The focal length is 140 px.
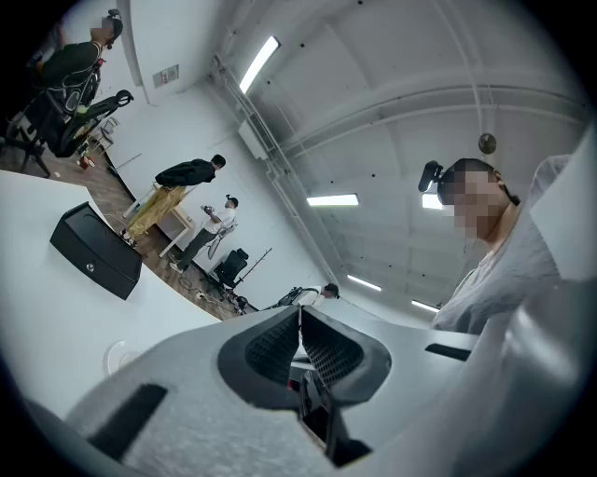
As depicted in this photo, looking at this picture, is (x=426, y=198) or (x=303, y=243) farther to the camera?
(x=303, y=243)

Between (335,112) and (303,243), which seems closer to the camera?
(335,112)

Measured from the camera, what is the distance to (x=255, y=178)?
130.09 inches

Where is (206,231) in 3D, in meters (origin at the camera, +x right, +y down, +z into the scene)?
(-1.548, -0.089, 2.146)

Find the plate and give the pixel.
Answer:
[120,354]

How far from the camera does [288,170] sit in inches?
109.99

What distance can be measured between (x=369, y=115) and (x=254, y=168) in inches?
107.78

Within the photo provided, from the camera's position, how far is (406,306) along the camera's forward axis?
4.109 meters

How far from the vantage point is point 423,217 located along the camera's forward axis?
2131 millimetres

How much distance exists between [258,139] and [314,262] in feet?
13.548

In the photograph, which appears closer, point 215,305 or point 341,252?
point 215,305

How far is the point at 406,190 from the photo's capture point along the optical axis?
2.046 m

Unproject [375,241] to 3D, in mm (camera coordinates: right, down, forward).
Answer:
(2130, 138, 3590)

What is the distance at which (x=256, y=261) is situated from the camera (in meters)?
3.641

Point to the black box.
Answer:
[96,251]

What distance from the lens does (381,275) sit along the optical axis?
439.4cm

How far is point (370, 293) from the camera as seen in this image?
5142 millimetres

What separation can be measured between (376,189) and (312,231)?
7.611 ft

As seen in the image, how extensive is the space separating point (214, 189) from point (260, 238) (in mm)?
1661
